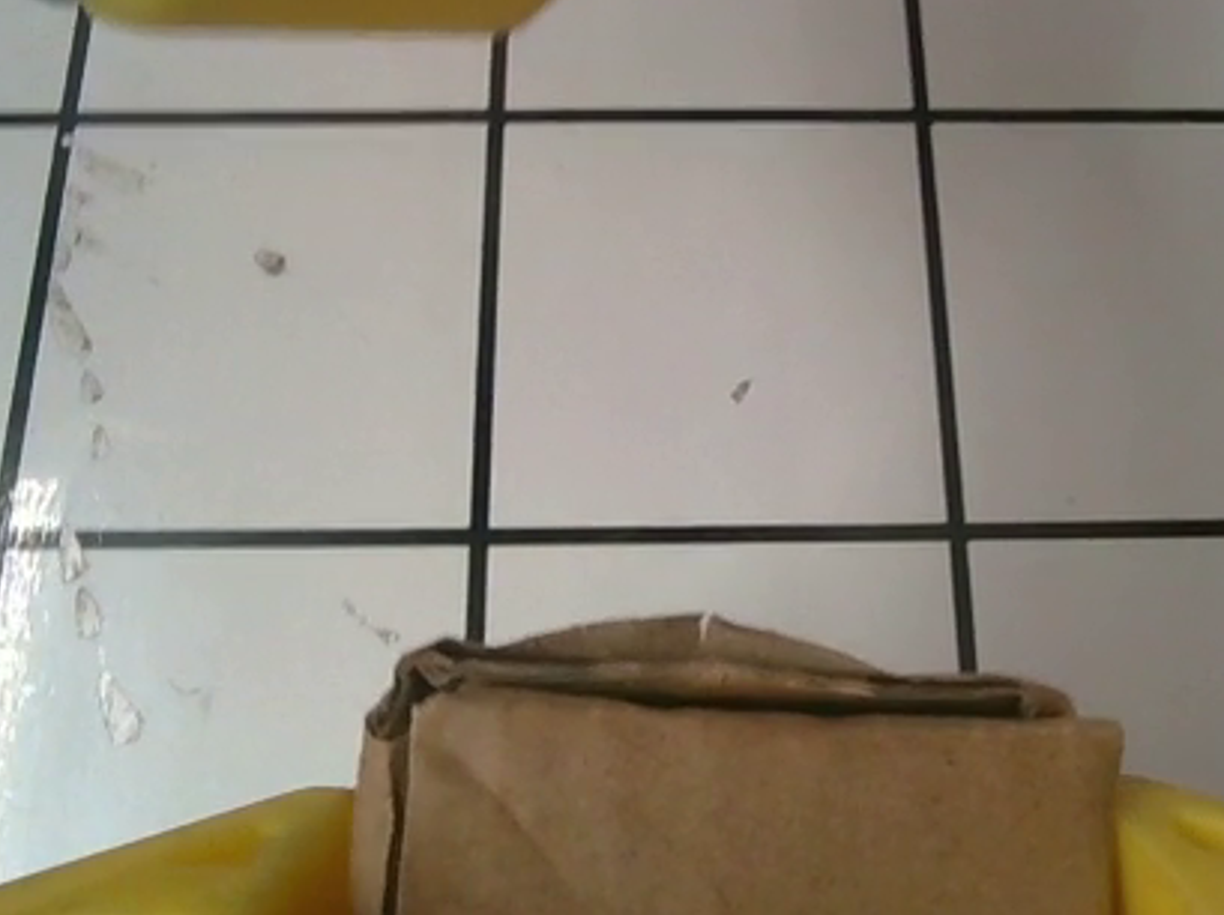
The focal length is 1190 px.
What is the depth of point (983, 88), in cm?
28.2
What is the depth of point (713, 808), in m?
0.079
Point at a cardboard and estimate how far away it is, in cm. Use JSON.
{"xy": [692, 865], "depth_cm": 7.8}
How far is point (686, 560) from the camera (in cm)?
24.6
